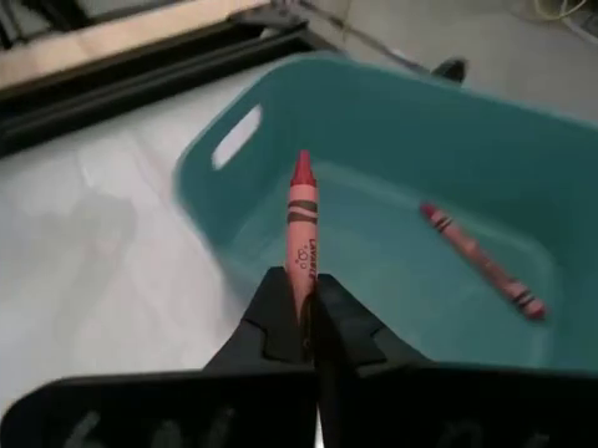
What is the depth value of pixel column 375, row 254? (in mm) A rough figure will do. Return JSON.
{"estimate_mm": 254}

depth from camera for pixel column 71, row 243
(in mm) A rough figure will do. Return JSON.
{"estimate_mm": 253}

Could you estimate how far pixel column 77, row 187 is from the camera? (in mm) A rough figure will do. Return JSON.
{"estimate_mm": 280}

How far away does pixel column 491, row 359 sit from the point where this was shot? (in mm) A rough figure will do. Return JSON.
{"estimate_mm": 218}

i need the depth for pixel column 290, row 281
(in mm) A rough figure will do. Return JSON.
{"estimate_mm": 97}

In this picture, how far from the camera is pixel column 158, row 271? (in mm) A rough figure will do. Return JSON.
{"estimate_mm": 243}

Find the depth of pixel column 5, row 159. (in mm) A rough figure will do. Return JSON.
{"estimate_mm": 290}

